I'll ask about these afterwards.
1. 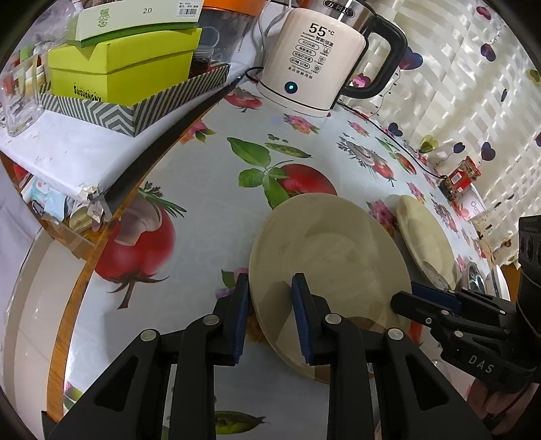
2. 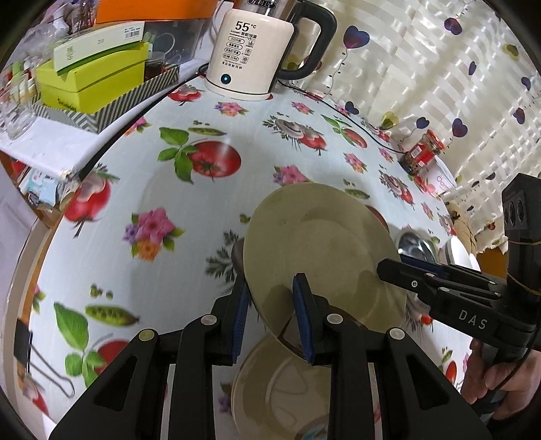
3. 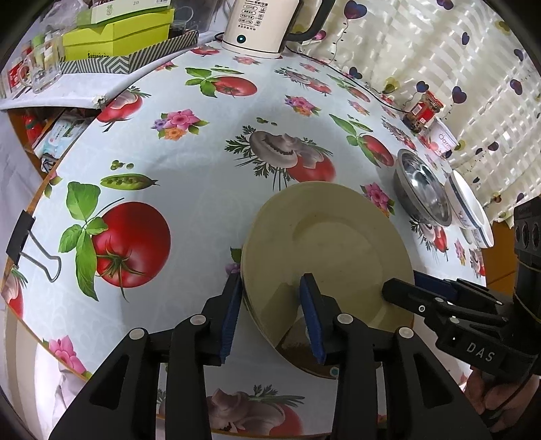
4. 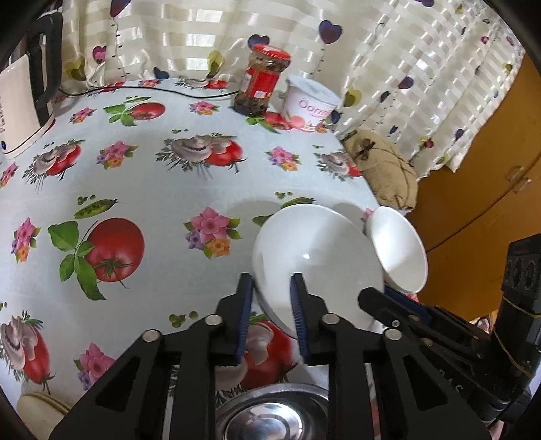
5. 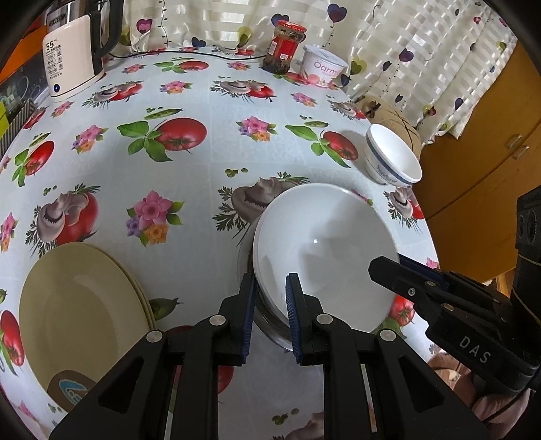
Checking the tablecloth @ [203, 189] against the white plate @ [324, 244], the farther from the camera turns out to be the tablecloth.
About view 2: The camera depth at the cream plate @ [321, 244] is 16 centimetres.
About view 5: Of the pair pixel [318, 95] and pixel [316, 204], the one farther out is pixel [318, 95].
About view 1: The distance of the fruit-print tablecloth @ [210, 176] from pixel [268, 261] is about 9 centimetres.
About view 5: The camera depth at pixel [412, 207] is 30 centimetres.
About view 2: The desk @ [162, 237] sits 18 centimetres from the camera.
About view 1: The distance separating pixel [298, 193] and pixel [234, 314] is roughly 14 centimetres.
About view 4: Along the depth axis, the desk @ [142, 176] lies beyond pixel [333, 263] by 3 centimetres.
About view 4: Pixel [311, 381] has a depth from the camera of 16 centimetres.
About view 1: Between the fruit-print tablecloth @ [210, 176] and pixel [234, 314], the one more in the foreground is pixel [234, 314].
